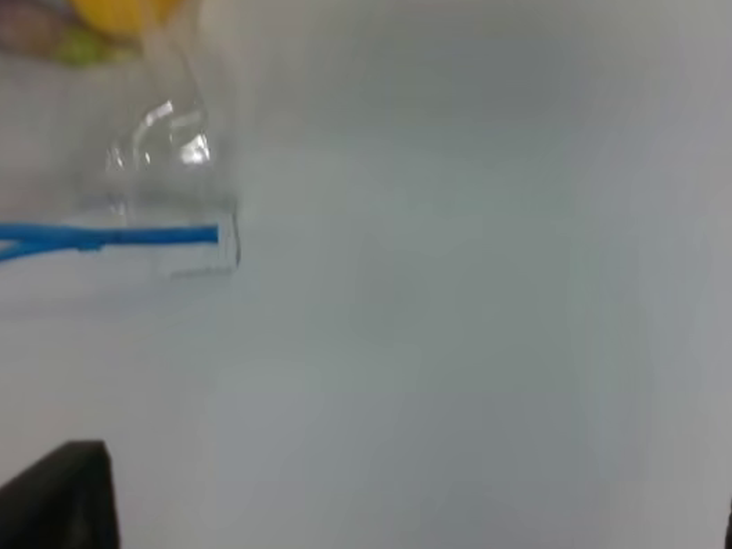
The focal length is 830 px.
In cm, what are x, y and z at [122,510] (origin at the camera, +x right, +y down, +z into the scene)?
(-11.3, 11.0, 39.3)

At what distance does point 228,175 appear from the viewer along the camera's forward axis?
43.6 cm

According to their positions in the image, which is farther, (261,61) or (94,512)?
(261,61)

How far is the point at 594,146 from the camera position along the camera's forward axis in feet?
1.336

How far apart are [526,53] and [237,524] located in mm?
271

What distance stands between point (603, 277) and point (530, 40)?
0.435ft

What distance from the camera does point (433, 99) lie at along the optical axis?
1.412ft

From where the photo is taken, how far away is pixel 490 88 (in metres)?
0.427

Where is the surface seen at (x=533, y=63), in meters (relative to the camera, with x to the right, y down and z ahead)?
(0.085, -0.108, 0.427)

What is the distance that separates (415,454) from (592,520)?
81 mm

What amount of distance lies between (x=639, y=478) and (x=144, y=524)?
0.733 feet

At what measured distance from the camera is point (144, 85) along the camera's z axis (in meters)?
0.461

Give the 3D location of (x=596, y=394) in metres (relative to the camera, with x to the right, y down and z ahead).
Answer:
(0.103, 0.054, 0.370)

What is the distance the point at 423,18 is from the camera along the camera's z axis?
0.447 metres

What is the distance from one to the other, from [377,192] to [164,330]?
0.413 ft

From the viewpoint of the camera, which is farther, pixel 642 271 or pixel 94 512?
pixel 642 271

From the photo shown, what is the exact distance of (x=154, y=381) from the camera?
1.341 feet

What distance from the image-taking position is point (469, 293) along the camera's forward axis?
39.5 centimetres

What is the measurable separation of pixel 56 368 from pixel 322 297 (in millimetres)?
137

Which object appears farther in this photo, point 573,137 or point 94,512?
point 573,137

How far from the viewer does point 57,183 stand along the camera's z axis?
17.77 inches
